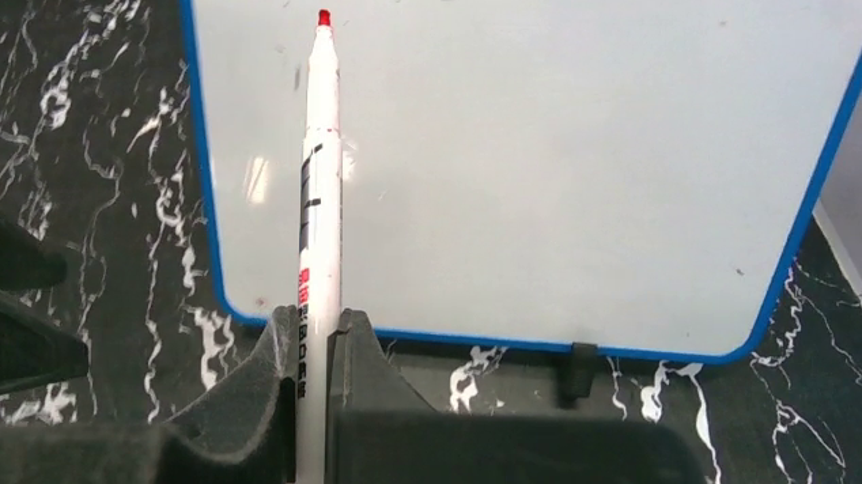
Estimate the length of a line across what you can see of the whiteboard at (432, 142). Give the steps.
True span ≈ 29.7 cm
Edges: (200, 142), (836, 142)
Span in pixels = 836 − 200 = 636 px
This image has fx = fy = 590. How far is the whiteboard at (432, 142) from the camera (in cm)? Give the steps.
Distance = focal length × true span / span in pixels = 590 × 29.7 / 636 = 27.6 cm
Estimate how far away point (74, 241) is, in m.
0.413
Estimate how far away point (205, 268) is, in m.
0.395
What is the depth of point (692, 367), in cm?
34.1
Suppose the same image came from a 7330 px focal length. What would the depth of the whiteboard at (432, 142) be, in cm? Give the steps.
Distance = focal length × true span / span in pixels = 7330 × 29.7 / 636 = 342.3 cm
